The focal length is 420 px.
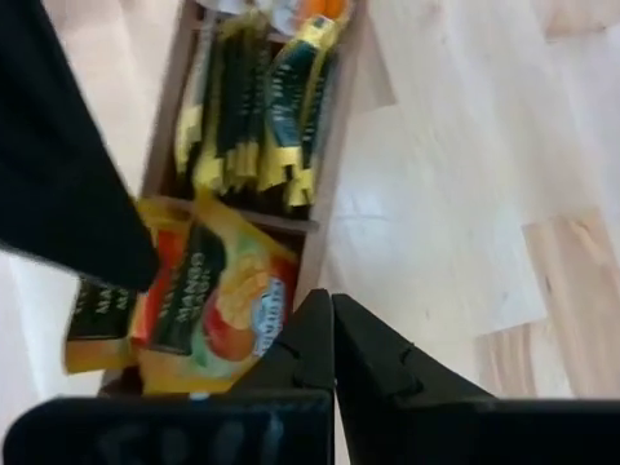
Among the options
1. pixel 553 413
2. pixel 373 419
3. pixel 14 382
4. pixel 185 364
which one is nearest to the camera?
pixel 553 413

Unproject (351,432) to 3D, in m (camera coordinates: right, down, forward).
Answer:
(0.008, 0.039, 0.081)

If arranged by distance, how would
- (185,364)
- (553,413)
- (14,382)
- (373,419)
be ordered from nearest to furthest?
1. (553,413)
2. (373,419)
3. (185,364)
4. (14,382)

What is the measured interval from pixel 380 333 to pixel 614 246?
6.76 inches

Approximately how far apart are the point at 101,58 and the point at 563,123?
0.690 ft

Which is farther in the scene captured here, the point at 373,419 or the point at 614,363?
the point at 614,363

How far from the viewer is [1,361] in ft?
0.588

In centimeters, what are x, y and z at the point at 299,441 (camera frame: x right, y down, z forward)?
(-0.1, 1.8, 3.7)

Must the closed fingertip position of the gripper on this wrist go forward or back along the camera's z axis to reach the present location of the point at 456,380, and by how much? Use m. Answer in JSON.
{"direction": "back", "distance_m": 0.046}

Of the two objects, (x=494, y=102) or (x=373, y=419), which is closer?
(x=373, y=419)

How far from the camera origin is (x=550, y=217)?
193 millimetres

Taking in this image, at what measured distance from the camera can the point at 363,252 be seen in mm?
188

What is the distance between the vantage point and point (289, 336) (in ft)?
0.254

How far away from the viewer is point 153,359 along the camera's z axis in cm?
11.0

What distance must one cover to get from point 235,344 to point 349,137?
110 millimetres

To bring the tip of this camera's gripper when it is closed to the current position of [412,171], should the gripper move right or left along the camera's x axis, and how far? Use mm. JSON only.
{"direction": "right", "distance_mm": 39}

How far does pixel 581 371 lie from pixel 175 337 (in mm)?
185

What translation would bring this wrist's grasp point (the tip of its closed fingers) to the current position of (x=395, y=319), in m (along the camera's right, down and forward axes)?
(0.032, 0.019, 0.080)

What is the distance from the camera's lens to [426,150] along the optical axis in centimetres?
19.0

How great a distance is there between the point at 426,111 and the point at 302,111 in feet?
0.289

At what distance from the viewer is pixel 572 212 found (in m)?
0.194

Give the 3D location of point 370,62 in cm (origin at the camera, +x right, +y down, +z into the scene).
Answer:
(2.7, -7.6, 18.8)

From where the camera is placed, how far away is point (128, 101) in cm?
18.3

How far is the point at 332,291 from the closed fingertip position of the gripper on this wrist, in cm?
7.8

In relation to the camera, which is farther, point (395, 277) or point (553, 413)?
point (395, 277)

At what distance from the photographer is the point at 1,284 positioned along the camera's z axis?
0.588ft

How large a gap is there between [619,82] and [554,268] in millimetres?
90
